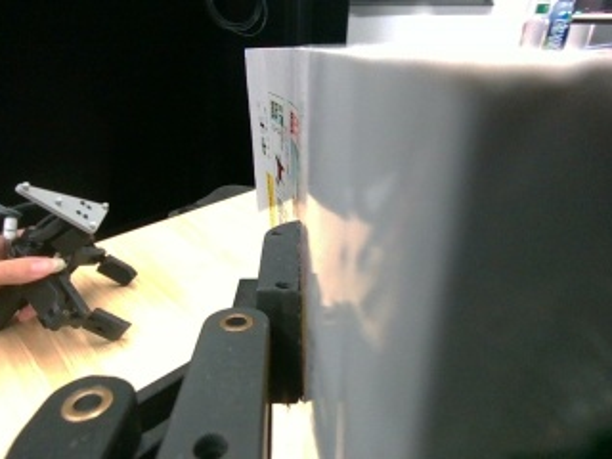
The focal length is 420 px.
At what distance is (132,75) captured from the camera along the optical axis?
4.610 ft

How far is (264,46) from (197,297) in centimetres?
144.0

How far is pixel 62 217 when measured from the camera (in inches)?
14.69

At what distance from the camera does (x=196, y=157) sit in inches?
68.97

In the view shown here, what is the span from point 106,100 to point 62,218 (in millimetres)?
1171

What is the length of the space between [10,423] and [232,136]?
1596 mm

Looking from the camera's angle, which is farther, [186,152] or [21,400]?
[186,152]

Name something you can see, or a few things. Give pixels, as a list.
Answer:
- book (486,238)

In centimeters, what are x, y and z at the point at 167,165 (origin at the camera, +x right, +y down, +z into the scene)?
(-56.0, -25.8, 166.6)

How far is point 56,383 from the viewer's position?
366mm

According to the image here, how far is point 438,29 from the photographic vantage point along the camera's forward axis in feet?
4.919

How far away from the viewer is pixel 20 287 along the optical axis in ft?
1.325

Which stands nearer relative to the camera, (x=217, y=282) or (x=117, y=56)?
(x=217, y=282)

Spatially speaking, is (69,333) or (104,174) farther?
(104,174)

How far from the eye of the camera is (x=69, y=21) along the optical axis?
1201 mm

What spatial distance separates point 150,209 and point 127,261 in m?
1.240

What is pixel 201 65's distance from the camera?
1575mm

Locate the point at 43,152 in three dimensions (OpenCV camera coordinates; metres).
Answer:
(-0.834, -0.245, 1.294)
